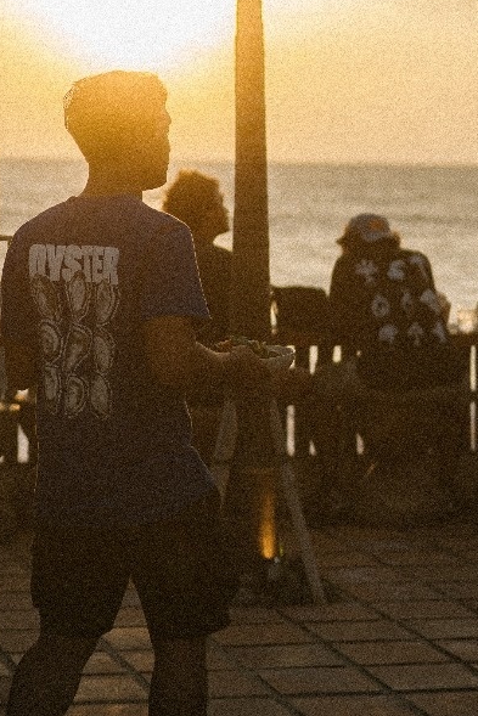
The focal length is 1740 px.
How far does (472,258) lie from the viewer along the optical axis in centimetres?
6956

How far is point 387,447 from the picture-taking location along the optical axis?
931cm

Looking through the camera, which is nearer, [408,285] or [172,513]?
[172,513]

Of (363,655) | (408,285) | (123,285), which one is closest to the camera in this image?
(123,285)

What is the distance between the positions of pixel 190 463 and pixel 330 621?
8.87 ft

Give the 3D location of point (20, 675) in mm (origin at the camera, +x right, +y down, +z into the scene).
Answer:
(-558, 808, 4453)

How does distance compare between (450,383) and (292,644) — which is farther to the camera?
(450,383)

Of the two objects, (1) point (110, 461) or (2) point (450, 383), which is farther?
(2) point (450, 383)

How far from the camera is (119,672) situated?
20.3 feet

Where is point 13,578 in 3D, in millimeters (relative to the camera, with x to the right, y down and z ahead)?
(-1001, 979, 7760)

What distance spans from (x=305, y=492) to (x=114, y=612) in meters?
4.95

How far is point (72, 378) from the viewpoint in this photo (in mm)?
4361

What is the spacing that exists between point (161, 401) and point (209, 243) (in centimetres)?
358

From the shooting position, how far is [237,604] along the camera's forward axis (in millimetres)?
7341

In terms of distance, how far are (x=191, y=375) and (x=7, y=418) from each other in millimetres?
4956

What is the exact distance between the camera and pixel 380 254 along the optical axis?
9.22m

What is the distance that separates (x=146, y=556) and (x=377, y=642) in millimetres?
2474

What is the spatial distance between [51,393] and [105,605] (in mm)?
559

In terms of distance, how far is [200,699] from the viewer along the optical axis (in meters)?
4.47

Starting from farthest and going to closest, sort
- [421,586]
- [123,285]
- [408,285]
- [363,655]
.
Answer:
[408,285] > [421,586] > [363,655] > [123,285]

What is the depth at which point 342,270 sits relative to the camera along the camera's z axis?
921 cm

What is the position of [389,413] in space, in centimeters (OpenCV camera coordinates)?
(80, 30, 936)

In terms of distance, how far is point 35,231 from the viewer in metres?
4.39
